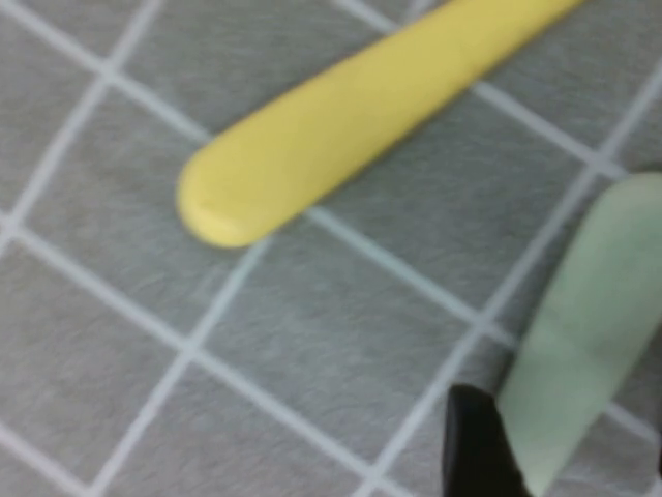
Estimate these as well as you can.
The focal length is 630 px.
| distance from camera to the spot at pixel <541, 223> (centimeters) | 13.0 |
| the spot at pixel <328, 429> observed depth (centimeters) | 13.5 |
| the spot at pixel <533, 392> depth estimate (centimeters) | 12.4 |
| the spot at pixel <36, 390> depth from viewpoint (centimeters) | 14.0 |
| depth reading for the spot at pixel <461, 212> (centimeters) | 13.2 |
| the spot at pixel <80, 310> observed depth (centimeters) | 13.9 |
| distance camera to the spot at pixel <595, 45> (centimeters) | 13.0 |
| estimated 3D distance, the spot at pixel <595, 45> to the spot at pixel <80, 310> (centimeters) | 12.3 |
